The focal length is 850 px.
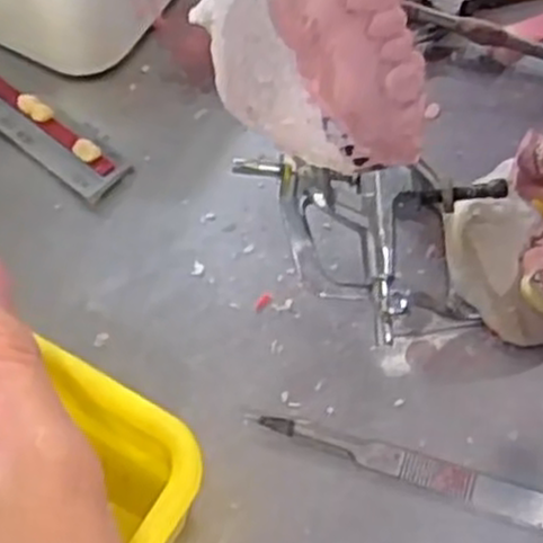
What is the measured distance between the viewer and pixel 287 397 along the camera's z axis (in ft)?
0.927

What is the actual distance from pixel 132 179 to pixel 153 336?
64 millimetres

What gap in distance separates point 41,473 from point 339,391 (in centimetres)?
12.9

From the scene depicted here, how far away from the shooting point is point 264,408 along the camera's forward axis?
0.282m

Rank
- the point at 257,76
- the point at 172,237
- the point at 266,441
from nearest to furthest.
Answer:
the point at 257,76 → the point at 266,441 → the point at 172,237

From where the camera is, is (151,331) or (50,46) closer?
(151,331)

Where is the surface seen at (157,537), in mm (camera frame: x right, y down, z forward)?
(-27, 63, 205)

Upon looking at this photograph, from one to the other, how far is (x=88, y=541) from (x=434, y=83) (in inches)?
8.89

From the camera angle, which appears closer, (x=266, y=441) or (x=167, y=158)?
(x=266, y=441)

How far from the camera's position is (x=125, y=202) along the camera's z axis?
0.319 metres

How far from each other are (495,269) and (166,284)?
0.374 ft

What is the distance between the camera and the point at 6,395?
186 mm

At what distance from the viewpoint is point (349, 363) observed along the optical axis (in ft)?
0.939

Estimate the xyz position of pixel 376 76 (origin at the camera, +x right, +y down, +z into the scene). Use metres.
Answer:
(0.021, -0.038, 0.165)

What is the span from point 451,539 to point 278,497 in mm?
55

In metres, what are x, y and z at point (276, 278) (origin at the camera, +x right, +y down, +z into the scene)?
(0.002, 0.003, 0.300)

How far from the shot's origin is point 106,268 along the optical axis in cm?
31.0

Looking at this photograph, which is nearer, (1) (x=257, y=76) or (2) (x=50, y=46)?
(1) (x=257, y=76)

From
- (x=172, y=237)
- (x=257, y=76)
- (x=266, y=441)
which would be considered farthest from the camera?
(x=172, y=237)

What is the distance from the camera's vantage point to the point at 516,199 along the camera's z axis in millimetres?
283

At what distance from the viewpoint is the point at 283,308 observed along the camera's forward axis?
29.5cm

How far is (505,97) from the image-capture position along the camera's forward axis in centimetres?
32.5

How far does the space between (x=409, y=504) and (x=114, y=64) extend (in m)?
0.200
